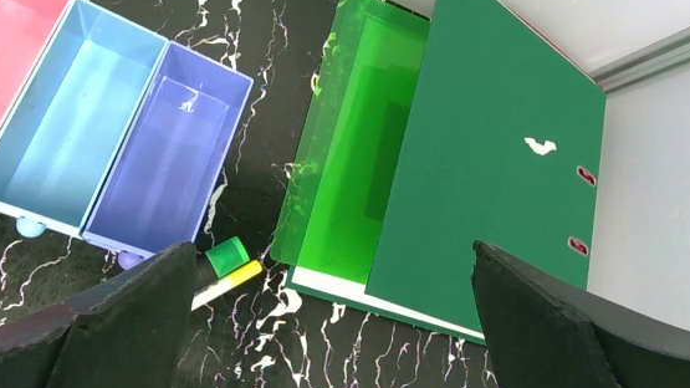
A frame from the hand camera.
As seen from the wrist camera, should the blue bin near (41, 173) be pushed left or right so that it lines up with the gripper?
Right.
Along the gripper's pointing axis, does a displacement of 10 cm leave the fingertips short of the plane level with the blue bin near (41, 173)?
Yes.
